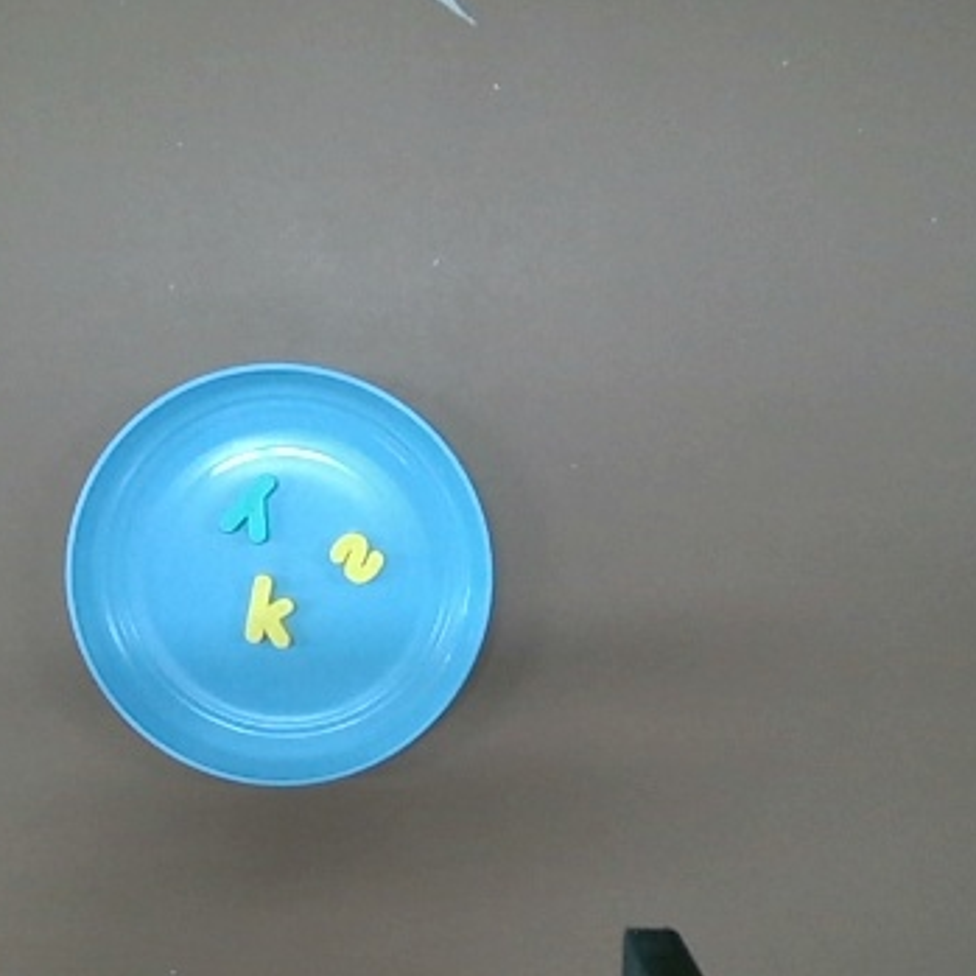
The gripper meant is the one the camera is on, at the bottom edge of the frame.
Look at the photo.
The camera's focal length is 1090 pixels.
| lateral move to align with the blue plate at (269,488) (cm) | 4 left |
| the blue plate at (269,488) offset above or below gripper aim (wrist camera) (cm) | 6 up |
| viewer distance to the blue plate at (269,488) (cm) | 51 |
